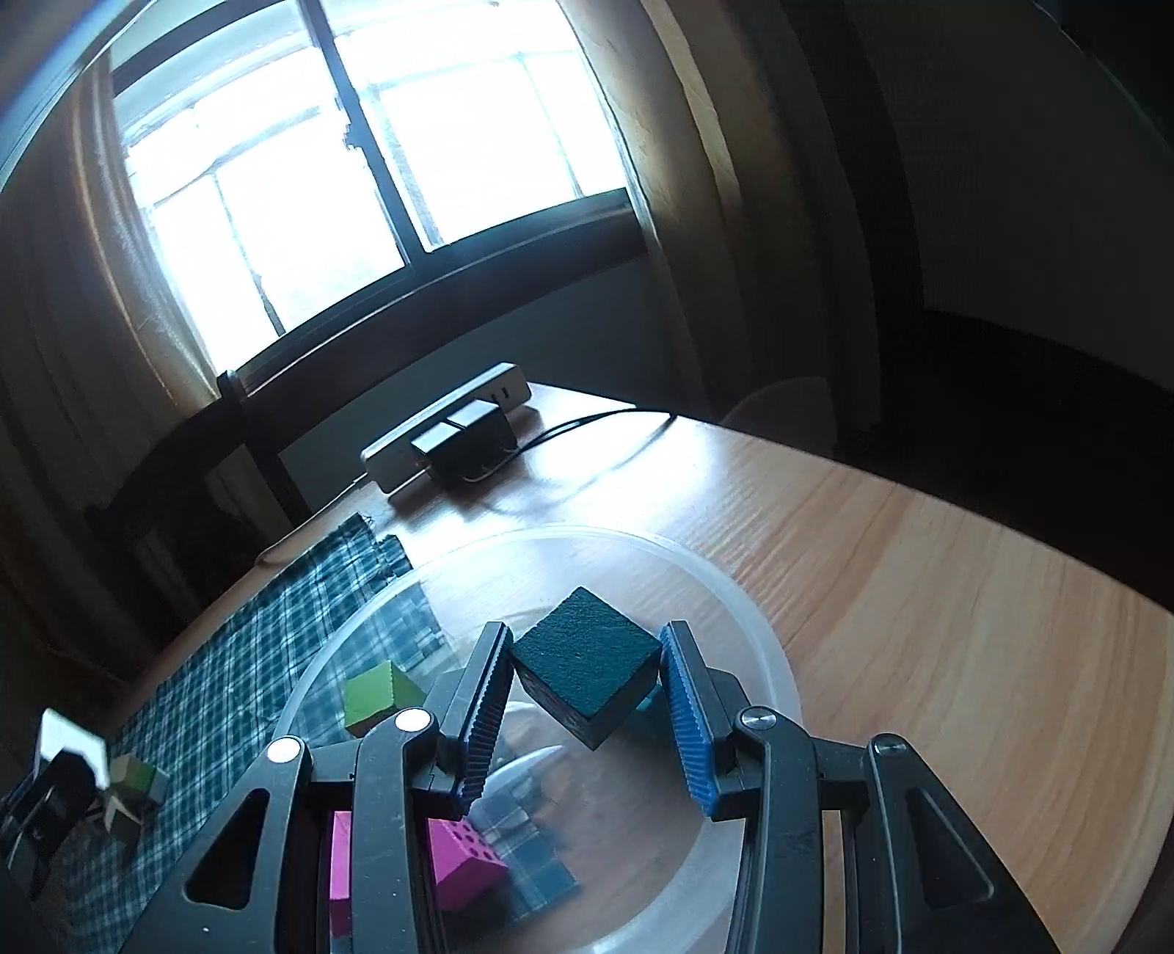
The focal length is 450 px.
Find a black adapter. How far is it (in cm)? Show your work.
Pixel: (475, 439)
Endpoints: (429, 471), (505, 417)
Size in pixels = √((505 - 429)² + (471 - 417)²) = 93 px
Actual size ≈ 8.1 cm
Distance = focal length · actual size / size in pixels = 450 · 8.1 / 93 = 39.2 cm
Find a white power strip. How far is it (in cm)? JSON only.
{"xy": [389, 461], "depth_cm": 39.7}
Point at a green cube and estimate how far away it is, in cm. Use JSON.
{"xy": [376, 693], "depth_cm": 17.3}
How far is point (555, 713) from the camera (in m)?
0.121
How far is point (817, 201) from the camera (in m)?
0.863
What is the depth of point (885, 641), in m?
0.147
